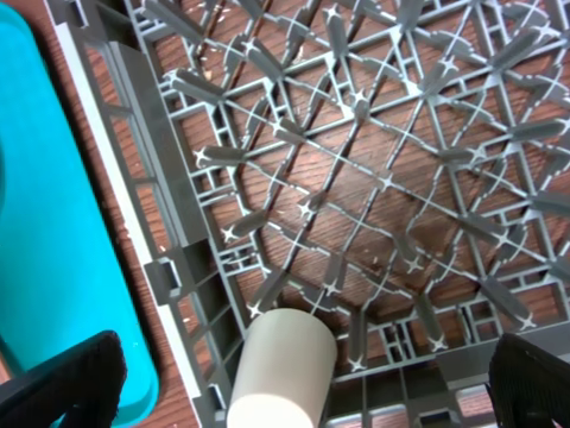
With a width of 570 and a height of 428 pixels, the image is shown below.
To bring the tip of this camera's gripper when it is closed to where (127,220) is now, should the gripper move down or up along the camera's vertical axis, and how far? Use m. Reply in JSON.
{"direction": "up", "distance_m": 0.030}

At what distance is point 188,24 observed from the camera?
0.289 meters

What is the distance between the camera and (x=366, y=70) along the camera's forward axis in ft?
0.979

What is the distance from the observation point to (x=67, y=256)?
1.244 feet

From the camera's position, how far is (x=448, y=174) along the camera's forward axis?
0.967ft

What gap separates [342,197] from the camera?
31.8 cm

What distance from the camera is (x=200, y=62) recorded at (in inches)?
12.94

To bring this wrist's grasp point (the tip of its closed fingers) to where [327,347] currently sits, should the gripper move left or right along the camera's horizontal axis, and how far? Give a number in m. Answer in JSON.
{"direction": "right", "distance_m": 0.028}

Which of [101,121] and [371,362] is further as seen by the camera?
[371,362]

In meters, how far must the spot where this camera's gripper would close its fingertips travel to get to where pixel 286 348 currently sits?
0.187

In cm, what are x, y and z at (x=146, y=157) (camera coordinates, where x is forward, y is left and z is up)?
(28.5, 10.0, 4.1)

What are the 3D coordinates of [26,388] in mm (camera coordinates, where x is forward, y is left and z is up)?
(68, 44, -30)

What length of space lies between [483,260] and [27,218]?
0.415 m

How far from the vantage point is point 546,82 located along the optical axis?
25.9 cm

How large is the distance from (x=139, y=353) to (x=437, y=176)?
316 millimetres

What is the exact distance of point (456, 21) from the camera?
0.283m

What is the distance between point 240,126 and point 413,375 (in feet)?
0.809

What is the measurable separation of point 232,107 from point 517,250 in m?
0.249

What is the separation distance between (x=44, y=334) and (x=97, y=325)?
6.2 cm

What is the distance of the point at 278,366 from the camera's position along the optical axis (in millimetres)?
258

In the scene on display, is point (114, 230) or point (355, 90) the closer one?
point (355, 90)

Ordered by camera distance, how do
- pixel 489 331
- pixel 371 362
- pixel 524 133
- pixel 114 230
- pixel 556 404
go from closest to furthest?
pixel 556 404, pixel 524 133, pixel 489 331, pixel 371 362, pixel 114 230

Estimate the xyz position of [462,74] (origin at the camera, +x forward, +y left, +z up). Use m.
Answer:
(0.286, -0.136, 0.107)

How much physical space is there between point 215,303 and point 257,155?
0.128 m

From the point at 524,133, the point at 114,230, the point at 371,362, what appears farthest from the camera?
the point at 114,230

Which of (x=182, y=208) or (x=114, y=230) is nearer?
(x=182, y=208)

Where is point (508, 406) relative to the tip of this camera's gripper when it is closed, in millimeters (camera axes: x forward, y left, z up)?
(-10, -46, -9)
